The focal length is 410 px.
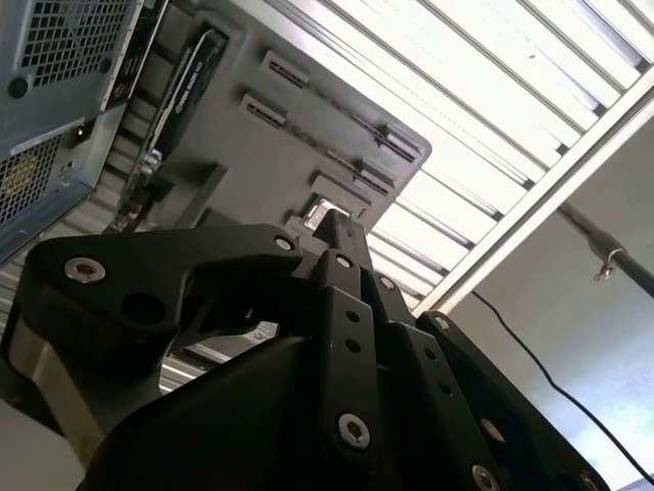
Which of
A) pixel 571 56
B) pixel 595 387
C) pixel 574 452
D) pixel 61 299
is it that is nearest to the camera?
pixel 61 299

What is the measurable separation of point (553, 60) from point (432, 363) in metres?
0.327

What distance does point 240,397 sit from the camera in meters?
0.068

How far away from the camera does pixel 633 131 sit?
34.4 cm

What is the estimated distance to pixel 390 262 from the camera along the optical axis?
0.419 m

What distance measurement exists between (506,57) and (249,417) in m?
0.344

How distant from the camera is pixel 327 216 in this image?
0.526 ft

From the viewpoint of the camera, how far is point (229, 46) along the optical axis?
0.913 feet

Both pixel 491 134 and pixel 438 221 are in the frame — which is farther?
pixel 438 221

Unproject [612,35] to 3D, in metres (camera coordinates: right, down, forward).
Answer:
(0.221, -0.161, 0.308)

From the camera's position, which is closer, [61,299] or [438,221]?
[61,299]

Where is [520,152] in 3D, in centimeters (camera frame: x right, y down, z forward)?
(17.3, -8.2, 35.7)

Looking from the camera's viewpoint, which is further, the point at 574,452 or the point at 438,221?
the point at 438,221

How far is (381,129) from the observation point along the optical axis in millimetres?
337

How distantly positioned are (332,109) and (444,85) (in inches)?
3.66

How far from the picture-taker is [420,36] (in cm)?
30.9

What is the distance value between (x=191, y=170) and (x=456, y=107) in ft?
0.770

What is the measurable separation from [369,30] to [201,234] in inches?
10.74

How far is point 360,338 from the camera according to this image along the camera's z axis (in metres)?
0.085

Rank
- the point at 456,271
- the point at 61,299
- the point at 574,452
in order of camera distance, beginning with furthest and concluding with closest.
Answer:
the point at 456,271 > the point at 574,452 > the point at 61,299

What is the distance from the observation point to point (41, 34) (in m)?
0.180

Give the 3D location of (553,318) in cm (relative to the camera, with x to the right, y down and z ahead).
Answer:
(47.4, 15.4, 83.7)
